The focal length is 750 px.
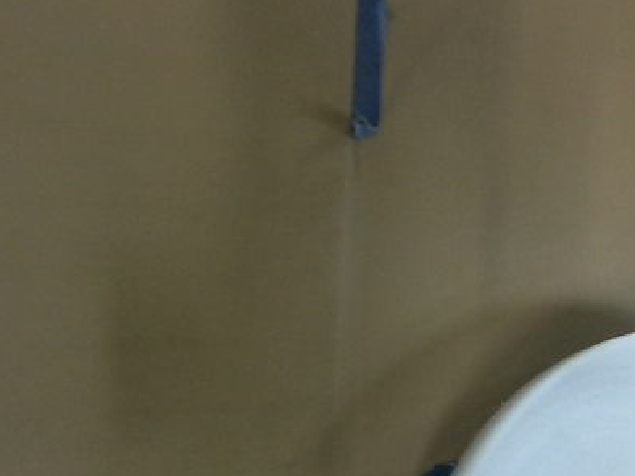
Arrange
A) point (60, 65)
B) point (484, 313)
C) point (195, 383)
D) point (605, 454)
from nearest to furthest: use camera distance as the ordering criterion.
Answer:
point (60, 65), point (195, 383), point (484, 313), point (605, 454)

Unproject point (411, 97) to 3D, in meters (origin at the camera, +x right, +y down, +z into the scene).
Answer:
(0.031, -0.046, 0.250)

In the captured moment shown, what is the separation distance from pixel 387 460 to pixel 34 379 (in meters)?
0.121

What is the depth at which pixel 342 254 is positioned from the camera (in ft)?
0.805

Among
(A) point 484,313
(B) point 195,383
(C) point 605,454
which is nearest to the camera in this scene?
(B) point 195,383

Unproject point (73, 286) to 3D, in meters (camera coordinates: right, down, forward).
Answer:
(-0.070, 0.014, 0.215)

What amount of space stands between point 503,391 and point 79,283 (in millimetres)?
156

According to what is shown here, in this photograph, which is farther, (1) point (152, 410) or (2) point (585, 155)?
(2) point (585, 155)

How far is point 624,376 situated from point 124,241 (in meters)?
0.197

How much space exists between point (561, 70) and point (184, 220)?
146 mm

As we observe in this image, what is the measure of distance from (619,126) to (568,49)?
0.122ft

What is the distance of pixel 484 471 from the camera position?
272 mm

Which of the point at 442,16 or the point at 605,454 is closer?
the point at 442,16

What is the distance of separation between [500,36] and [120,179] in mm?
137

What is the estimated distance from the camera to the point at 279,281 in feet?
0.782

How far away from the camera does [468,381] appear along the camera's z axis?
0.268 meters

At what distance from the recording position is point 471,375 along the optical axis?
0.268 m

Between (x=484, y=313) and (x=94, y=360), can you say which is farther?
(x=484, y=313)

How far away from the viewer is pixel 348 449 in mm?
253

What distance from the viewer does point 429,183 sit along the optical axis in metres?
0.255

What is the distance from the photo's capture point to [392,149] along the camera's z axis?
0.816 ft

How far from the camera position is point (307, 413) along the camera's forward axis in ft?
0.807

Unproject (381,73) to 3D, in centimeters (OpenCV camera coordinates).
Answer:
(2.1, -5.3, 24.5)
